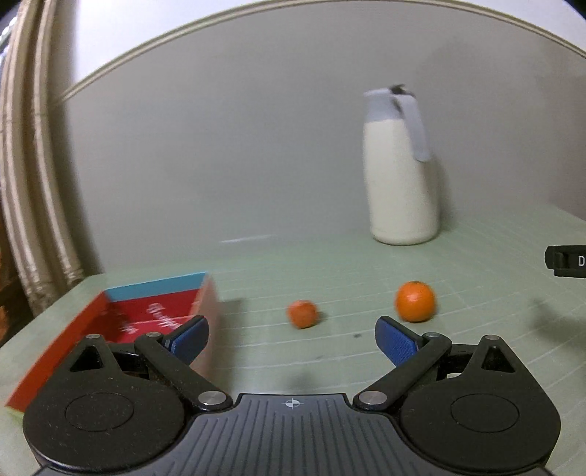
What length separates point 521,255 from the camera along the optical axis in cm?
31.5

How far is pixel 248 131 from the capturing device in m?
0.52

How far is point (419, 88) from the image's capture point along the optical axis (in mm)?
457

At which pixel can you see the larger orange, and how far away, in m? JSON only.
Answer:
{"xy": [415, 301], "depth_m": 0.243}

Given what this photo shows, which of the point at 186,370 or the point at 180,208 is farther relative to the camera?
the point at 180,208

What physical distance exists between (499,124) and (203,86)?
68.9cm

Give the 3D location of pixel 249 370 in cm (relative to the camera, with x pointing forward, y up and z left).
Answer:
(23.5, -10.8, 4.0)

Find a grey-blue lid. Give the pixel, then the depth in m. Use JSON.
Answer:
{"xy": [381, 107], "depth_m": 0.378}

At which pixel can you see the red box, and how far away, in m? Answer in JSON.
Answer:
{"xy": [121, 322], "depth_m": 0.328}

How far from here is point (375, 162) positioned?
0.42 meters

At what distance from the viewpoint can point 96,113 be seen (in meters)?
0.51

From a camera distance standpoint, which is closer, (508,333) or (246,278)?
(508,333)

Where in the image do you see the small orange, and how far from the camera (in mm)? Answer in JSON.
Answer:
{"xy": [302, 313], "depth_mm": 275}

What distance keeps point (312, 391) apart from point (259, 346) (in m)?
0.09

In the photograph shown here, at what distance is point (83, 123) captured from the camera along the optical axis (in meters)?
0.52

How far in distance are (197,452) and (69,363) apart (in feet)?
0.20

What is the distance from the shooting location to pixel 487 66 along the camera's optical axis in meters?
0.41

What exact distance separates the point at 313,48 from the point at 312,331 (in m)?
0.54

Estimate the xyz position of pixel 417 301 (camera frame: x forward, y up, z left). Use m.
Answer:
(0.243, -0.047, -0.121)

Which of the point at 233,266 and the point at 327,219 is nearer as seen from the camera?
the point at 233,266

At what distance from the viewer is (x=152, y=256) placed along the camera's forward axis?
63.1 centimetres
